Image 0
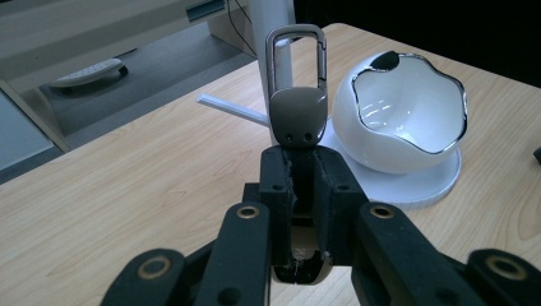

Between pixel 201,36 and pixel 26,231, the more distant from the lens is pixel 201,36.
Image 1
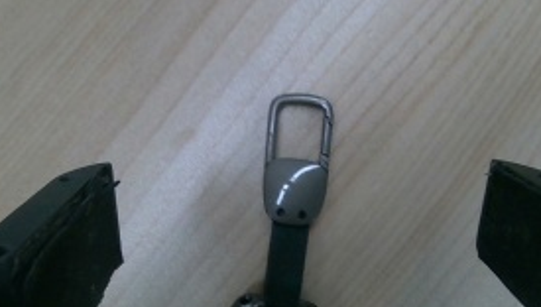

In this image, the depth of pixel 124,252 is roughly 148 mm.
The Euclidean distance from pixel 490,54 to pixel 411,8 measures 30 mm.
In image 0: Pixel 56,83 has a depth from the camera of 1589 mm.
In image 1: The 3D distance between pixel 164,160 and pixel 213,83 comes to 32 mm.
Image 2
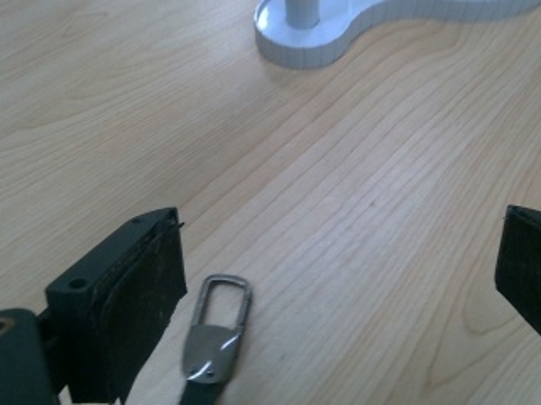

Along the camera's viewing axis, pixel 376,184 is 178 mm out.
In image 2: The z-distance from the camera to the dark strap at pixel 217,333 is 148 mm.
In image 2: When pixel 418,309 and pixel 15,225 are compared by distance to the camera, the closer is pixel 418,309.
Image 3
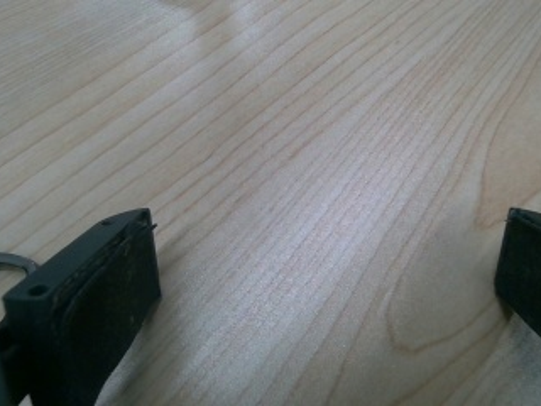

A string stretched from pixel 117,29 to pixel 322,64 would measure 82 mm.
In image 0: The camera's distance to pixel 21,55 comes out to 1060 mm.
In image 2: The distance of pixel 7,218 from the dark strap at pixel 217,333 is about 119 mm.
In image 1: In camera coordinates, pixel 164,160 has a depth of 148 mm.
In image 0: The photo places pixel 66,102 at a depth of 1590 mm.
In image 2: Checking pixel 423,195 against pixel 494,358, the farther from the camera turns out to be pixel 423,195.
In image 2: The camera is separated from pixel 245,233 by 172 mm.
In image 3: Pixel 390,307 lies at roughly 93 mm from the camera.
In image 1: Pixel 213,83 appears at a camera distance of 147 mm.
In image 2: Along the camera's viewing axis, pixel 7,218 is 184 mm out.
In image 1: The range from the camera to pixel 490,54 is 143 mm.
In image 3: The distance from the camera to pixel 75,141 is 122 mm.
